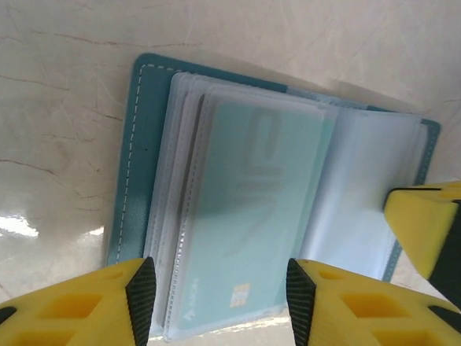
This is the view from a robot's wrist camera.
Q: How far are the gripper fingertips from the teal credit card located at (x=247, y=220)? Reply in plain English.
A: 3.0 centimeters in a straight line.
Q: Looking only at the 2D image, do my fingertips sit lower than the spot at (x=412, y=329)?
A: No.
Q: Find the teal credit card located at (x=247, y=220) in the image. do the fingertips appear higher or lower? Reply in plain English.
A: In the image, the fingertips appear lower than the teal credit card located at (x=247, y=220).
